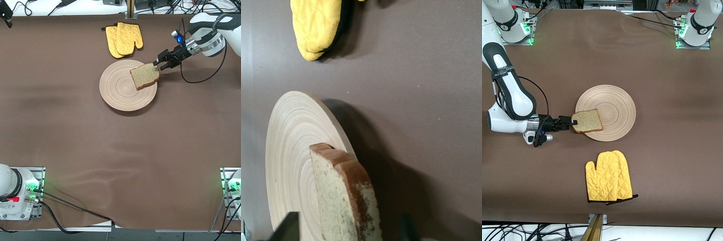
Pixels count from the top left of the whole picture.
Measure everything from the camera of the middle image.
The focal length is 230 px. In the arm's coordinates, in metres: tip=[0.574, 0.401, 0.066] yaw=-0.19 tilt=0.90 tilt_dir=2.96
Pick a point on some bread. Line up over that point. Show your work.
Bread: pixel (346, 216)
Where the gripper would land: (350, 222)
Offset right in the picture ~ -0.006 m
Offset up in the picture ~ 0.003 m
Picture right, in the arm's axes = (cos(yaw), sin(yaw)) = (cos(-0.19), sin(-0.19)) = (0.982, -0.189)
Picture up, in the arm's axes = (-sin(yaw), cos(yaw)) = (0.189, 0.982)
Move = offset right * picture right + offset up * picture up = -0.006 * (0.982, -0.189) + 0.003 * (0.189, 0.982) = (-0.005, 0.004) m
New position = tip + move = (0.574, 0.401) + (-0.005, 0.004) = (0.569, 0.405) m
Length of the move = sqrt((-0.005)**2 + 0.004**2) = 0.006 m
Lined up already (within 0.02 m)? 0.006 < 0.02, so yes
